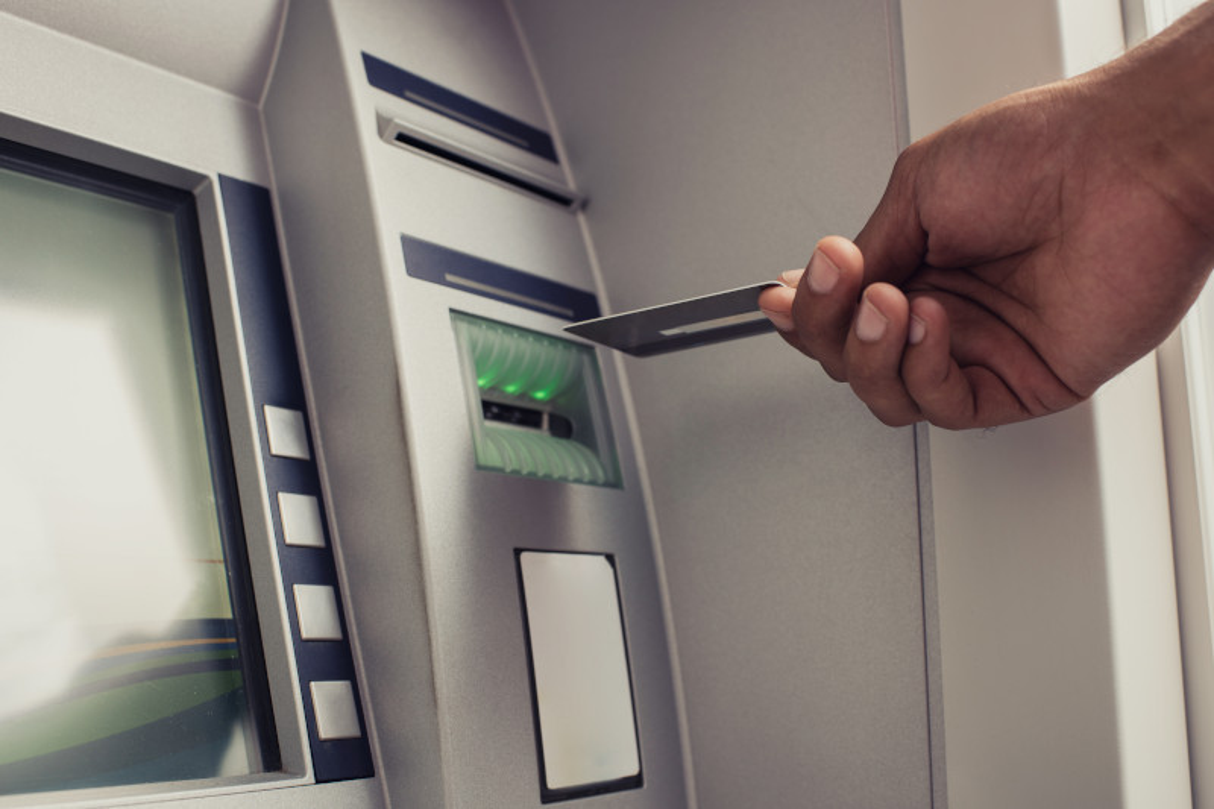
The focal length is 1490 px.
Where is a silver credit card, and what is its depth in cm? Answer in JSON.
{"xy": [680, 324], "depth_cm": 54.6}
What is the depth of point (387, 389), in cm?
55.5
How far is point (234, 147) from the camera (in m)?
0.60
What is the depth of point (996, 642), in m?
0.53
